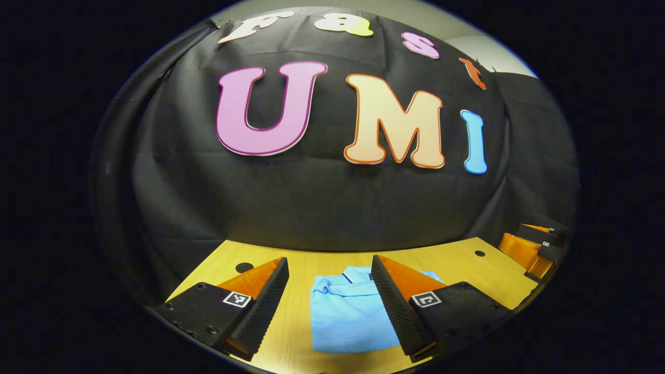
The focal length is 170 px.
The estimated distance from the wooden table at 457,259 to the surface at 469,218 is 22.9 cm.
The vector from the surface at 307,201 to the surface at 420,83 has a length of 55.8 cm.
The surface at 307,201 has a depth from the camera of 41.5 cm.
